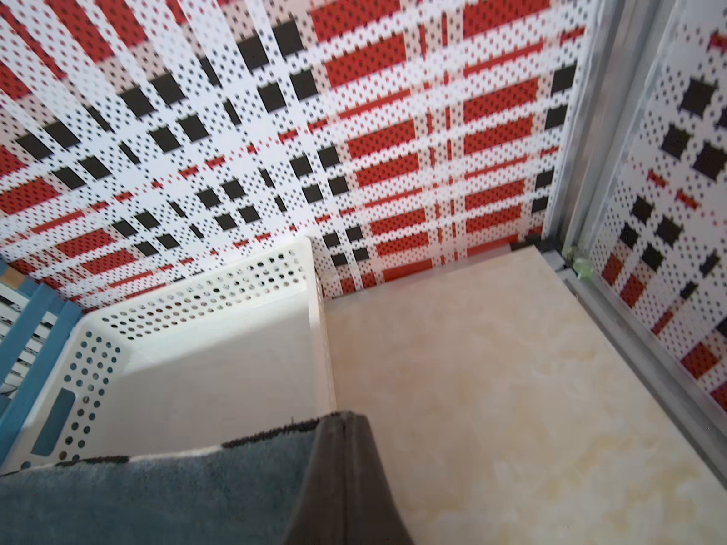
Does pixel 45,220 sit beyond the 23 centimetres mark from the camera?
yes
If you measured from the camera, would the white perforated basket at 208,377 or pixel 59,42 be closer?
pixel 59,42
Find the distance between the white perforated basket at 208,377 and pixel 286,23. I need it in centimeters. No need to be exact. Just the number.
38
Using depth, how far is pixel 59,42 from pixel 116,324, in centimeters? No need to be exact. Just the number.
33
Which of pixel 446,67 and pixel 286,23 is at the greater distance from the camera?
pixel 446,67
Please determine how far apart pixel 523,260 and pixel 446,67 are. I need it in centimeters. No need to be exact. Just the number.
23
